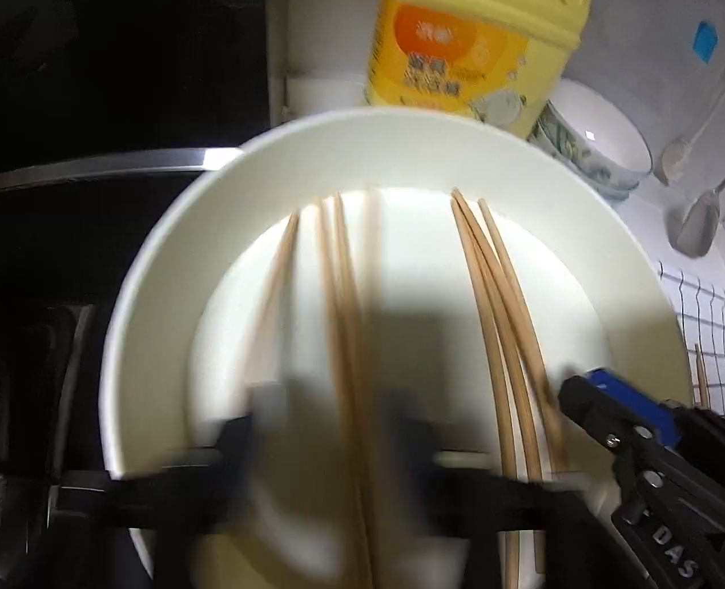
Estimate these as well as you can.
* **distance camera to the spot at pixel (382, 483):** 144 mm
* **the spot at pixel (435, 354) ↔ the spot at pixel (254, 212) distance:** 120 mm
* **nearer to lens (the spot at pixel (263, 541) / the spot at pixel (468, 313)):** The spot at pixel (263, 541)
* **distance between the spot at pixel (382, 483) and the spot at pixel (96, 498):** 122 mm
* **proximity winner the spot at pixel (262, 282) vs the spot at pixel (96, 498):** The spot at pixel (96, 498)
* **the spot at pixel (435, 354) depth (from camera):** 178 mm
